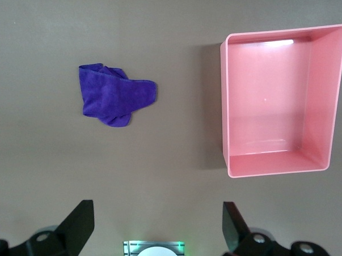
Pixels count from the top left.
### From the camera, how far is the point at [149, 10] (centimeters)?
50.6cm

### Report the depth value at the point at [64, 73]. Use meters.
0.552m

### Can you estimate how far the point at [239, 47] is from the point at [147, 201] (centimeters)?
49.8cm

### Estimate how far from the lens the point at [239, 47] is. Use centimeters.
52.4cm

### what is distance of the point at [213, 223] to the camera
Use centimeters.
67.9cm

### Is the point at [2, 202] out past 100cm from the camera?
no

